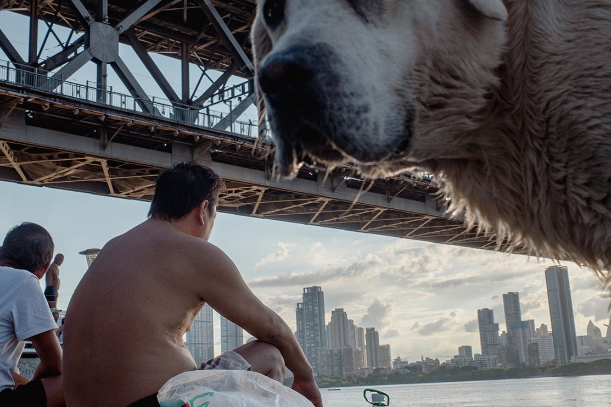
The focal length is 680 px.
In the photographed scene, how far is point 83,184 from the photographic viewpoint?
23.5 metres

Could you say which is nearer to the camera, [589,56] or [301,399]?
[589,56]

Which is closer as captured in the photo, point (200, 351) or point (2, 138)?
point (2, 138)

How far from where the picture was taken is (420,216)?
3108 centimetres

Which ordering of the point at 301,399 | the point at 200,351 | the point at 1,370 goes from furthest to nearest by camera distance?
the point at 200,351 > the point at 1,370 > the point at 301,399

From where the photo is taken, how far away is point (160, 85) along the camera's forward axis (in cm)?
2464

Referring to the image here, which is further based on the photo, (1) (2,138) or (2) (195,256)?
(1) (2,138)

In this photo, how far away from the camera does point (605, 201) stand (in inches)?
55.3

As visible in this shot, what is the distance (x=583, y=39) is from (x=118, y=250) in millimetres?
2279

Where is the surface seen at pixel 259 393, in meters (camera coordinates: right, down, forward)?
(-0.19, 0.76, 2.79)

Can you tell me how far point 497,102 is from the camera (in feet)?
5.41

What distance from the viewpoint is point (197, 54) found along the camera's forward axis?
104ft

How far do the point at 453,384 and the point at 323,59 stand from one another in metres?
46.6

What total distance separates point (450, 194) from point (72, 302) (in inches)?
79.8

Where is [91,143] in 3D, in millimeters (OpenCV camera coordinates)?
(-6528, -1846, 20412)

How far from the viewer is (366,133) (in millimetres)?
1621

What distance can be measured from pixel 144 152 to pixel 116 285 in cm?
1941

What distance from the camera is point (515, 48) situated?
1621 millimetres

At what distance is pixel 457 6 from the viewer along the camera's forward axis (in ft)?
5.54

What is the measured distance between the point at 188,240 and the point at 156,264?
0.18 metres

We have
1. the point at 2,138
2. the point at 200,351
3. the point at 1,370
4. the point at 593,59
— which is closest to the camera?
the point at 593,59

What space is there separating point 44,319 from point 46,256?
1.87 ft

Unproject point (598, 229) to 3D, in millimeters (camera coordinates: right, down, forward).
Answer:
(608, 52, 1443)
